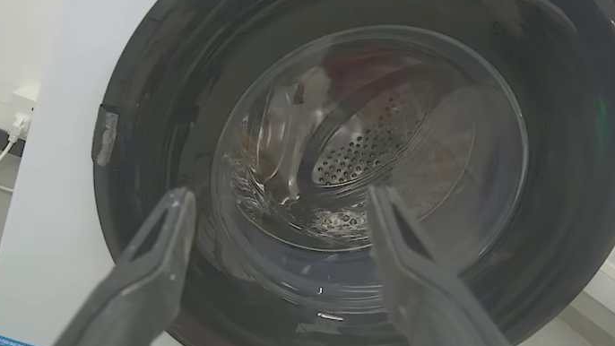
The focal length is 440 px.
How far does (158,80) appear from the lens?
34.9cm

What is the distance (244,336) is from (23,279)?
0.793 feet

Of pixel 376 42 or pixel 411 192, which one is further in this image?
pixel 411 192

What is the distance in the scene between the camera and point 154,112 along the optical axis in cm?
36.0

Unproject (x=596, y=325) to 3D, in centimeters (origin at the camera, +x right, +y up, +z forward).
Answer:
(106.0, -56.1, 161.6)

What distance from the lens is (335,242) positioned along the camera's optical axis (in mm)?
511

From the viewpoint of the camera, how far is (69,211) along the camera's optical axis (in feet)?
1.37

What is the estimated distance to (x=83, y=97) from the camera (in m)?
0.37

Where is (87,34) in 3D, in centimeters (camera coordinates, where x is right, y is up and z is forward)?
(-17.9, 11.3, 34.8)

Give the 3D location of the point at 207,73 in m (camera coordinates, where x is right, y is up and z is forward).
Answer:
(-0.083, 0.082, 0.360)

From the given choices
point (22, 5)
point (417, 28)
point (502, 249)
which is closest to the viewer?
point (417, 28)

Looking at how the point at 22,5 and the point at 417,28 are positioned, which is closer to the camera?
the point at 417,28

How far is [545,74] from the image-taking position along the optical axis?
377mm

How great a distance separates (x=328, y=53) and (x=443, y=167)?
0.592 feet

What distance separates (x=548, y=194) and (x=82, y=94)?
44.0cm

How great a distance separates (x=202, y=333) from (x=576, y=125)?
414 mm

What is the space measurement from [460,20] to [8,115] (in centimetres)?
103.2

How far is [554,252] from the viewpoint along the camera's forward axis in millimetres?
450

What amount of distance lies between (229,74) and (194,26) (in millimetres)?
50

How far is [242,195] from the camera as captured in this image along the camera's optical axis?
0.46 metres

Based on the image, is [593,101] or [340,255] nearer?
[593,101]

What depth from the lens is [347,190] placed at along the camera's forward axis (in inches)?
18.99

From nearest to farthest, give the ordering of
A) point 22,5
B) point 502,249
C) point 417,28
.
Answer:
point 417,28
point 502,249
point 22,5
